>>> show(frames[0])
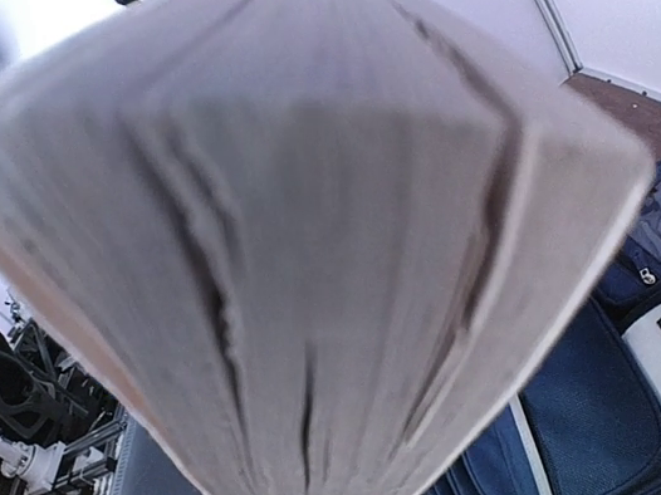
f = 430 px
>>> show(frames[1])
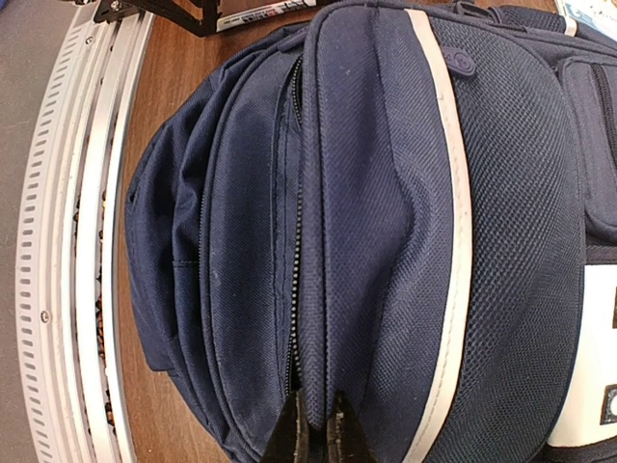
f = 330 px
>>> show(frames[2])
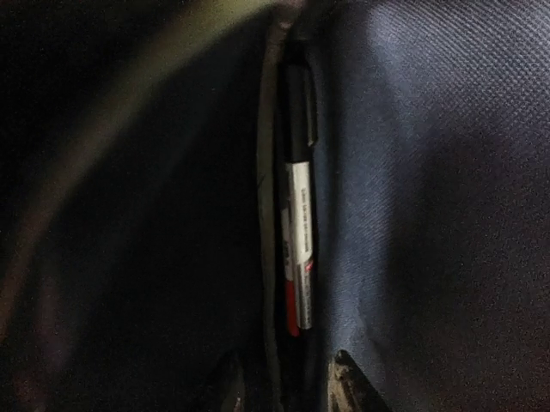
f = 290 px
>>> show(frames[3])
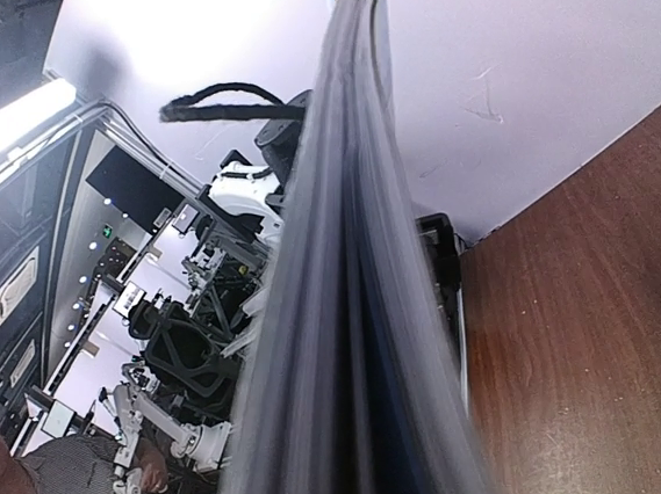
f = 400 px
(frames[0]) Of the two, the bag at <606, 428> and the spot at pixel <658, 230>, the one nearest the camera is the bag at <606, 428>.
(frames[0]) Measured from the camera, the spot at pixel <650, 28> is 45.1 cm away.
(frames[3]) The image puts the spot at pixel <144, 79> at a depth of 66.0 cm.
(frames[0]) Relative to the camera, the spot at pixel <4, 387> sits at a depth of 195.4 cm.
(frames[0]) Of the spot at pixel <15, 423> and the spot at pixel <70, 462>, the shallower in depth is the spot at pixel <70, 462>.
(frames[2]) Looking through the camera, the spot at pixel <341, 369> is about 7.7 cm away.
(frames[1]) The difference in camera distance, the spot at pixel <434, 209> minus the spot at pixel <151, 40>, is -14.5 cm.
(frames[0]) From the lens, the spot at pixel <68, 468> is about 81.3 cm away.
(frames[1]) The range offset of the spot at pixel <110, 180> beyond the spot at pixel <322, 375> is 14.7 cm.
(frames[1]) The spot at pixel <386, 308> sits 10.0 cm from the camera.
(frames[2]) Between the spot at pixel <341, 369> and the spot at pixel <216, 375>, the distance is 3.7 cm.
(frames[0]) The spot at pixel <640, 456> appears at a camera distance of 22.5 cm.
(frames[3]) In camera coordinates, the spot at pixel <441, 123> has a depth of 61.6 cm.
